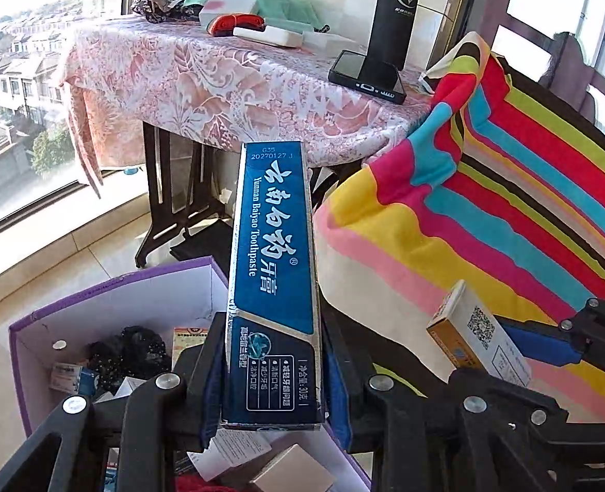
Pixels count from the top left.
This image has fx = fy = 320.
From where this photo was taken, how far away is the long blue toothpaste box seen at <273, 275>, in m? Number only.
0.103
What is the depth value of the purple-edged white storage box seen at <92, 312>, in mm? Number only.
278
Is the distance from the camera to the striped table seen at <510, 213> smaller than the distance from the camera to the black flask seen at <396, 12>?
Yes
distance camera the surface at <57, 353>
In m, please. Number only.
0.271
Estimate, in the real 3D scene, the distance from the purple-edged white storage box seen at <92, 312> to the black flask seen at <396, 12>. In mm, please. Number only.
577
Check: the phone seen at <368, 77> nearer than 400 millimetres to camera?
Yes
